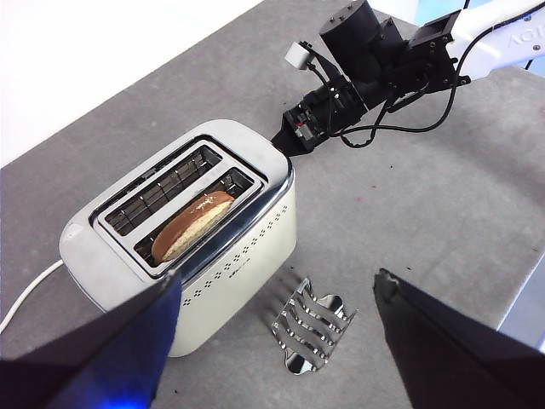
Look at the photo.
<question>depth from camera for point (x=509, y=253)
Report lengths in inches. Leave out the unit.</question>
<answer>21.7</answer>
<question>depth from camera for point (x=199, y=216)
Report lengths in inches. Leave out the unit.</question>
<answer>15.8</answer>
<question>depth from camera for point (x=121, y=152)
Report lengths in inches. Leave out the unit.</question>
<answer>27.6</answer>
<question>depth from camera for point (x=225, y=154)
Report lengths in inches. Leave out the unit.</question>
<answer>17.7</answer>
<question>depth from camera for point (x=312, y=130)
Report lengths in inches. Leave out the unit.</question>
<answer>21.1</answer>
